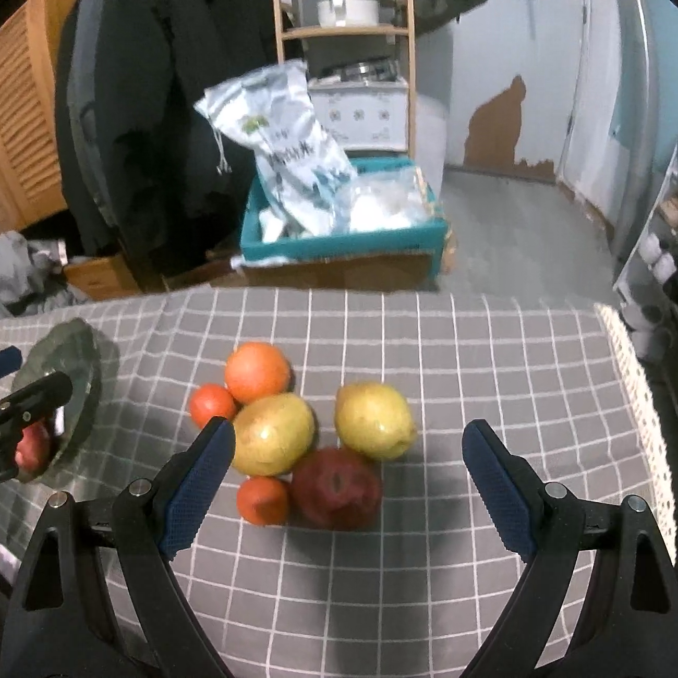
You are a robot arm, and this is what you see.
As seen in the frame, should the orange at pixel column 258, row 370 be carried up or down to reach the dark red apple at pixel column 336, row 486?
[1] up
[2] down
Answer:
[2]
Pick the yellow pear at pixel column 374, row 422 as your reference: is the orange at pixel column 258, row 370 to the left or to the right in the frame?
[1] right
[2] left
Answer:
[2]
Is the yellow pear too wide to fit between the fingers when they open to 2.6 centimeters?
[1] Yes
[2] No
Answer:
[1]
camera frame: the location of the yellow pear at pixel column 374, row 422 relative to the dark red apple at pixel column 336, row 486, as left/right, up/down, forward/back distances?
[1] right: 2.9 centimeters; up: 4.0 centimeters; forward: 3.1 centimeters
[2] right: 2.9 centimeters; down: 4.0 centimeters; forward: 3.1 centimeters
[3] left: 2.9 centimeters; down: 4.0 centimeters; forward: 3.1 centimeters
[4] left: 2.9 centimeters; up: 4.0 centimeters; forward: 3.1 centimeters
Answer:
[1]
